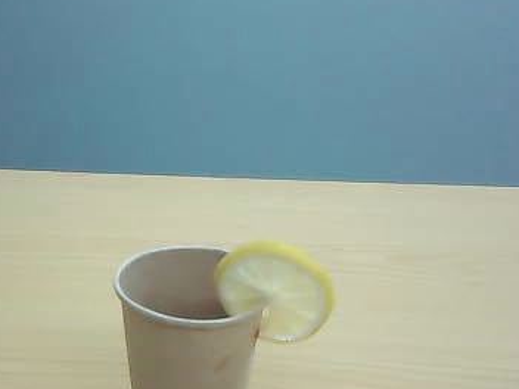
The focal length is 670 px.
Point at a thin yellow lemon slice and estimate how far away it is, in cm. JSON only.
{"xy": [274, 291], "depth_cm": 29.1}
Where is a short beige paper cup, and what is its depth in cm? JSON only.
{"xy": [190, 366], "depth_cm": 29.1}
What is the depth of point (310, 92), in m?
0.688
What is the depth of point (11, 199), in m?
0.647
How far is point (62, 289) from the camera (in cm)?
49.0
